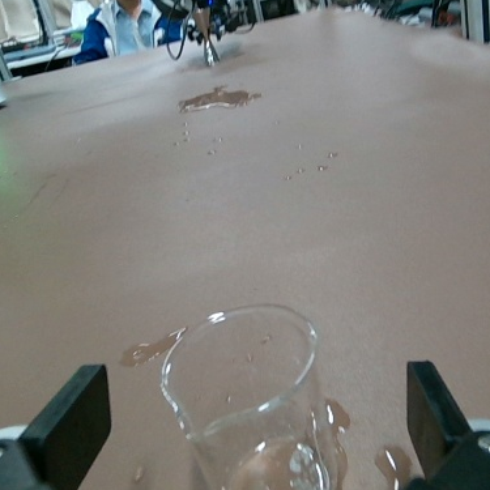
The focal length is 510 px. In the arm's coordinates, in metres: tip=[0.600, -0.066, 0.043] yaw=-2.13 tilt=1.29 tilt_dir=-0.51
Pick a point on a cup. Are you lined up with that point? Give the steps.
Cup: pixel (242, 391)
Going straight down, the gripper lands at: (289, 469)
Gap right in the image ≈ -0.021 m
Gap up in the image ≈ 0.043 m
Image right, in the arm's axes = (cos(yaw), sin(yaw)) = (cos(-2.13), sin(-2.13)) = (-0.531, -0.848)
Image up, in the arm's axes = (-sin(yaw), cos(yaw)) = (0.848, -0.531)
Move = gap right · image right + gap up · image up = -0.021 · (-0.531, -0.848) + 0.043 · (0.848, -0.531) = (0.048, -0.005) m
Goal = tip + move = (0.600, -0.066) + (0.048, -0.005) = (0.648, -0.071) m
Distance to move = √(0.048² + (-0.005)²) = 0.048 m
Lined up (within 0.02 m)? 0.048 ≥ 0.02, so no
